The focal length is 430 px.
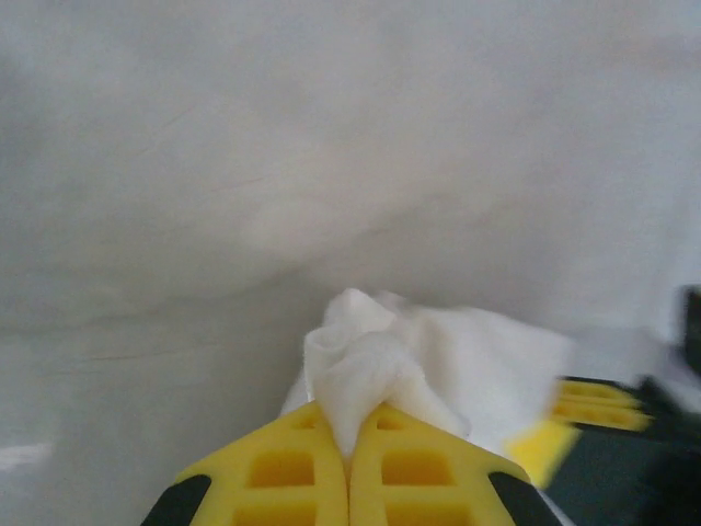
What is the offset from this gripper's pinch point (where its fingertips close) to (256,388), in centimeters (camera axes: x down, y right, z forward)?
(1.3, -3.5, 7.6)

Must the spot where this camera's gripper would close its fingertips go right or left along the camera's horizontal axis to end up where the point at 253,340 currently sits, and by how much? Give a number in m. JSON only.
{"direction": "left", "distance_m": 0.035}

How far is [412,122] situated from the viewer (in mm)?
184

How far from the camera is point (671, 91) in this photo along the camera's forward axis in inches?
14.38

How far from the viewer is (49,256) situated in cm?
11.3

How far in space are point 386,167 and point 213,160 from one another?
7.5 cm

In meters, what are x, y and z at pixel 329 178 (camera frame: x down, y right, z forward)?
(-0.033, -0.006, 0.164)

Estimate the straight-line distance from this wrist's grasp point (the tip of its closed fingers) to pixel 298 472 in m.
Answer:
0.022

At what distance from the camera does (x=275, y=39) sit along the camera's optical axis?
13.7cm

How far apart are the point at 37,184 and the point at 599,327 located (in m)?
0.450

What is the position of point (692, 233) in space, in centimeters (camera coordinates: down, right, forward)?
(-3.3, 38.2, 46.6)

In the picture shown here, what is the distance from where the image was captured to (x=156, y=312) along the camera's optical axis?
136 millimetres

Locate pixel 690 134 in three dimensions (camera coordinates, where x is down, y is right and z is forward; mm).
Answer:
(-131, 348, 428)

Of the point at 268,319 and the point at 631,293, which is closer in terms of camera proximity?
the point at 268,319

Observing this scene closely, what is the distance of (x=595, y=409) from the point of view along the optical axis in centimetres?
19.9

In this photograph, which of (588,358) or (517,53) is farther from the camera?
(588,358)

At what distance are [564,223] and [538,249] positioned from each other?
0.115 feet

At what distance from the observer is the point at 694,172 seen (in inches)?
18.57

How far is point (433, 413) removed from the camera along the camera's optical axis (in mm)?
90

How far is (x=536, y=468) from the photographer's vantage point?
0.190 metres

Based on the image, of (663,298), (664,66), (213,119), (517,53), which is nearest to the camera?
(213,119)

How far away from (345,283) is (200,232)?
0.223 feet

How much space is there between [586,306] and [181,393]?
0.348 m

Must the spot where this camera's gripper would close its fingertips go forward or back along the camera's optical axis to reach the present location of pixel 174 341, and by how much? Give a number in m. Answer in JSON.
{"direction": "forward", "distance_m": 0.049}

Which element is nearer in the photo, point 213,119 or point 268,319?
point 213,119

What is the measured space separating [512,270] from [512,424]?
0.371ft

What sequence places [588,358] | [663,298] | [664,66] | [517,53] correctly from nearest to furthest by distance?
[517,53]
[664,66]
[588,358]
[663,298]
